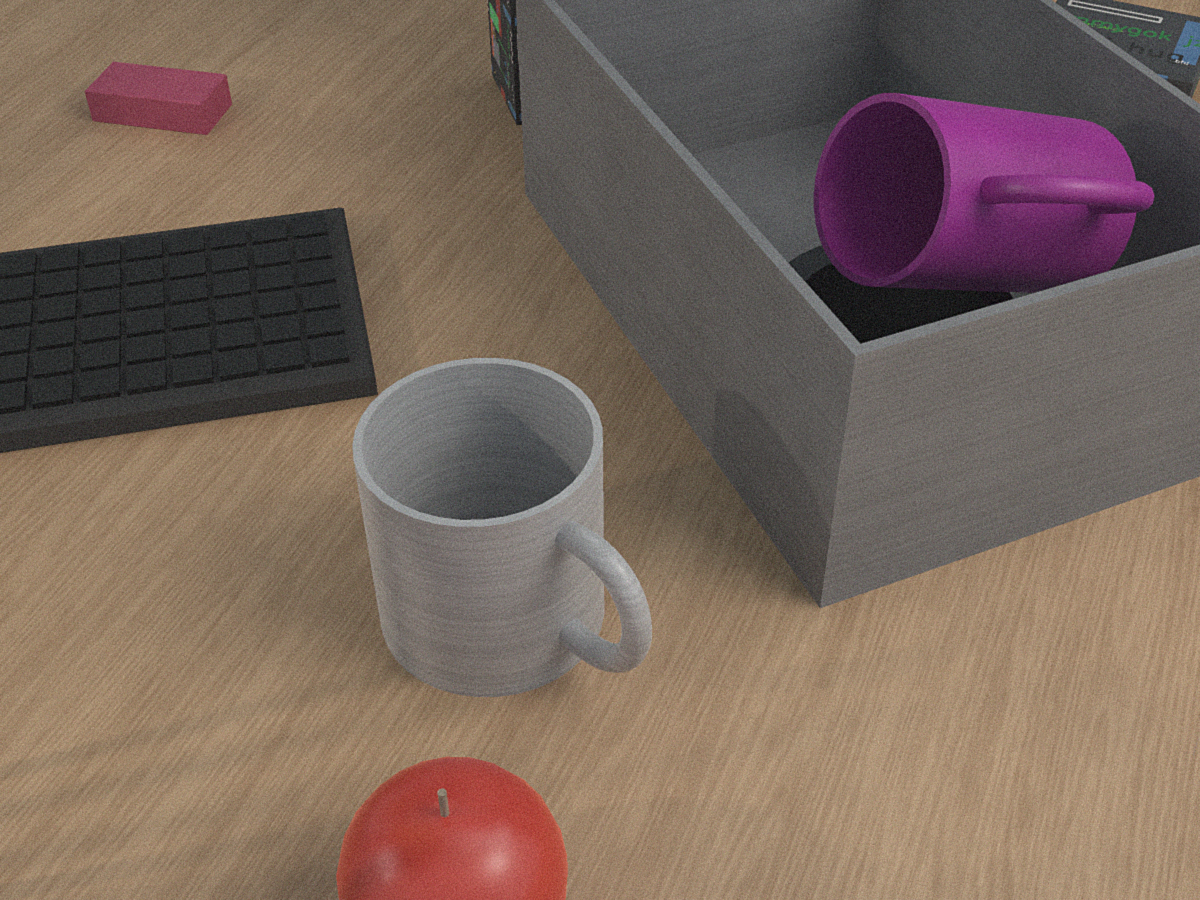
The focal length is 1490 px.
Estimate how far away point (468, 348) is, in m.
0.663
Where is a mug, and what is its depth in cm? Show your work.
Position in the image: (982, 196)
Edges: (815, 180), (1133, 224)
Size in pixels = √((1133 - 815)² + (224 - 180)²) = 321 px
Real size ≈ 12.3 cm
Depth = focal length × real size / size in pixels = 1490 × 12.3 / 321 = 57.1 cm
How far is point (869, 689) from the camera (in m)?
0.523
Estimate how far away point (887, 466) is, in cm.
51.2
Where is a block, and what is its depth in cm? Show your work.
Position in the image: (159, 98)
Edges: (86, 89), (230, 106)
Size in pixels = √((230 - 86)² + (106 - 89)²) = 145 px
Real size ≈ 7.5 cm
Depth = focal length × real size / size in pixels = 1490 × 7.5 / 145 = 77.1 cm
